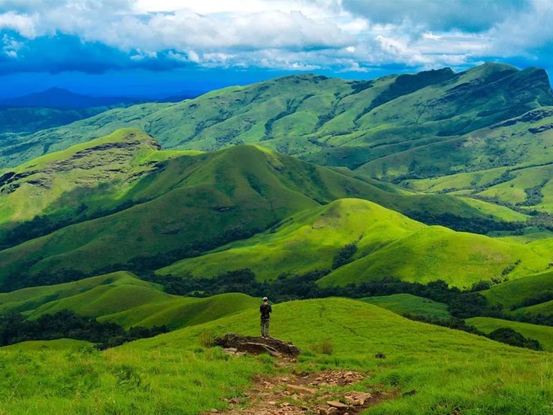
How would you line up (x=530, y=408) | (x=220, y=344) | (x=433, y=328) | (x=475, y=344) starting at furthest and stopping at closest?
(x=433, y=328)
(x=475, y=344)
(x=220, y=344)
(x=530, y=408)

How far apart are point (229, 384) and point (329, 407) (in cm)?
666

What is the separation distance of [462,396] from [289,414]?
8180 mm

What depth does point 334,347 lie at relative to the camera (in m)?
59.0

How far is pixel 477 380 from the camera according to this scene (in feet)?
84.5

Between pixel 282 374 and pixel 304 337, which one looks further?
pixel 304 337

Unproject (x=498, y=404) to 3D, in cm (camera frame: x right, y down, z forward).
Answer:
(934, 829, 2142)

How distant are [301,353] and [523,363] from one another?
756 inches

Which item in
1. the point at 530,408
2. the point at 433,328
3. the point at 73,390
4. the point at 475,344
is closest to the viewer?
the point at 530,408

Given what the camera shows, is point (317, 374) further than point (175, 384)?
Yes

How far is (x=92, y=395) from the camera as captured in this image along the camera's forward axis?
2381 cm

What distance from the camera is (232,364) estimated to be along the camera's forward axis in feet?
117

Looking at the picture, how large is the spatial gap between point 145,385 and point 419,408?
1323 centimetres

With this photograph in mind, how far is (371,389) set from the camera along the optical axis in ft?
99.0

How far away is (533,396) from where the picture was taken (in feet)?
70.8

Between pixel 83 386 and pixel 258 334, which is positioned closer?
pixel 83 386

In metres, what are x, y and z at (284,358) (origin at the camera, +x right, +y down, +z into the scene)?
(0.69, 13.14, 44.34)

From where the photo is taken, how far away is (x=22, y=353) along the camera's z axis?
34281 mm

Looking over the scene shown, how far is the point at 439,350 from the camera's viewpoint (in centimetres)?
5484

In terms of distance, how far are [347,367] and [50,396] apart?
22.2m

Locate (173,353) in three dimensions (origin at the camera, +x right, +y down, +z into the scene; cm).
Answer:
(-807, 1149, 4006)

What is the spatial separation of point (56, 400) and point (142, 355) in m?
13.1

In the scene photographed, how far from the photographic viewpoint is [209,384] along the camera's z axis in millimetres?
28453
